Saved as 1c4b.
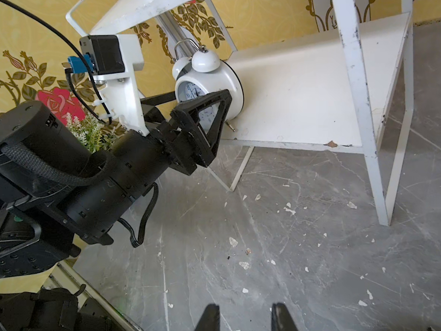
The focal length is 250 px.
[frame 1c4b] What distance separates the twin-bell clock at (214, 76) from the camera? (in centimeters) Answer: 31cm
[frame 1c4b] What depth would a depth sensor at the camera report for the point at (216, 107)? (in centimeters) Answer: 29cm
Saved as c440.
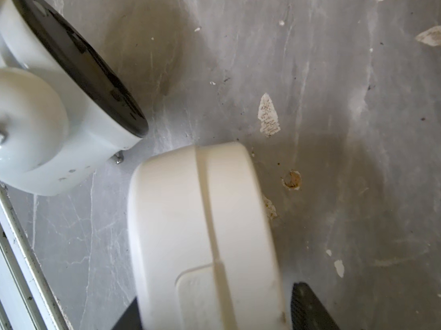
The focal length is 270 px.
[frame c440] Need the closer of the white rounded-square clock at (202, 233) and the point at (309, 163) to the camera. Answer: the white rounded-square clock at (202, 233)
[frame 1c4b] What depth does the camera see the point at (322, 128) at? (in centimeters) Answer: 27cm
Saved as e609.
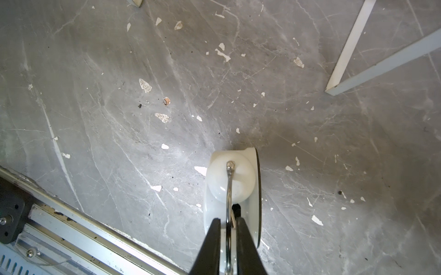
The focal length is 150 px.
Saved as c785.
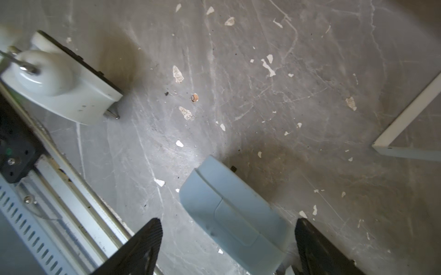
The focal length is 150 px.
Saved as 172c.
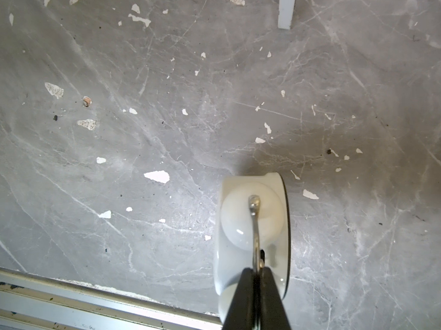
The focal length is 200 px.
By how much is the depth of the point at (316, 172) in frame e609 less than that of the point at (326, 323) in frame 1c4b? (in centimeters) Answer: 11cm
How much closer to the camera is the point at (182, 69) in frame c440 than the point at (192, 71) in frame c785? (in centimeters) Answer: 4cm
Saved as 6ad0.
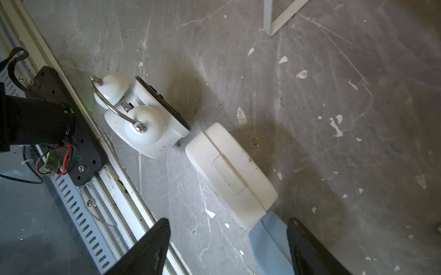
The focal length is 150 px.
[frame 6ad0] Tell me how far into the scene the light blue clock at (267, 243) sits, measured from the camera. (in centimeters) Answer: 14cm
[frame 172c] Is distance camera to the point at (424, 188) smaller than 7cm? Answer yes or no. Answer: no
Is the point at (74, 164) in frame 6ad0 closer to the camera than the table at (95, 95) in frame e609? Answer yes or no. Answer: no
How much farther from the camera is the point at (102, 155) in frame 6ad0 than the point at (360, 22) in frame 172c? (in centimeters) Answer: 7cm
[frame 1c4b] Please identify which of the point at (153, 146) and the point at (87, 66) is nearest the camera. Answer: the point at (87, 66)
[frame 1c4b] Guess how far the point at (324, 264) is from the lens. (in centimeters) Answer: 35cm
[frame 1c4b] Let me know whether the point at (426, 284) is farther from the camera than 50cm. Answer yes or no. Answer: no
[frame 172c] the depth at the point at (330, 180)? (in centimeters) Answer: 19cm
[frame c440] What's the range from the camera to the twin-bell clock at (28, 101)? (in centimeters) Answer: 8cm
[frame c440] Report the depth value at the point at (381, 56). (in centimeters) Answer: 14cm
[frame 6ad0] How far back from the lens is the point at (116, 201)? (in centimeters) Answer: 25cm
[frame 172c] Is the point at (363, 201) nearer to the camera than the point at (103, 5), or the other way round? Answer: the point at (363, 201)
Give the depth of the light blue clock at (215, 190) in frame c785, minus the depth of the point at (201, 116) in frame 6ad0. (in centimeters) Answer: -12cm
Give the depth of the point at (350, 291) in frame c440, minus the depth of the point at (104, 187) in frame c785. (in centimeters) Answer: -6cm
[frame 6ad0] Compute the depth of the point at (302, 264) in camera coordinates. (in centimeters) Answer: 8cm
